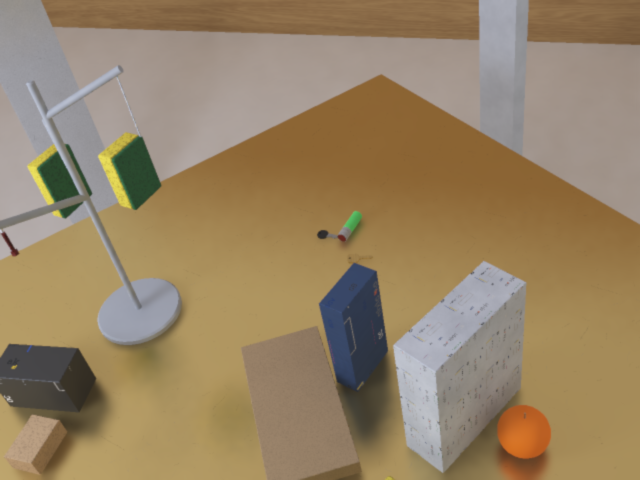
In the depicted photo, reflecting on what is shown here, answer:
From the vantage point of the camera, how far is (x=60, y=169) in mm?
1132

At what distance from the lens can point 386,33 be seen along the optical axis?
314.2 cm

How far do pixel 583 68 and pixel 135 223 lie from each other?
199.0 cm

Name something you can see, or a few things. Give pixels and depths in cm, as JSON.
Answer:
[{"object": "battery", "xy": [349, 226], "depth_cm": 128.5}]

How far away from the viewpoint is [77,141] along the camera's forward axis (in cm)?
213.9

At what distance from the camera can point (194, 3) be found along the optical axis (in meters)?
3.39

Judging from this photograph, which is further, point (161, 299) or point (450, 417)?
point (161, 299)

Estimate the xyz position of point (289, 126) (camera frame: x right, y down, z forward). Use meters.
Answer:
(-0.067, -0.249, 1.585)

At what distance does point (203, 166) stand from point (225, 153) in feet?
0.19

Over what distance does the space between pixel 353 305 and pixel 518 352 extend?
0.733ft

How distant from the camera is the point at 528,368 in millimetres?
1027

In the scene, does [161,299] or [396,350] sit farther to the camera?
[161,299]

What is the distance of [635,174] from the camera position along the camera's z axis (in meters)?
2.25

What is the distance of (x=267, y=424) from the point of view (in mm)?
994

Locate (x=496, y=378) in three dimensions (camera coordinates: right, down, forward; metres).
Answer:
(0.226, 0.177, 0.923)

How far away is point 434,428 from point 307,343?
10.96 inches

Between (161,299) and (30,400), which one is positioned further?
(161,299)

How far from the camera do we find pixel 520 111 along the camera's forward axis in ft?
6.73
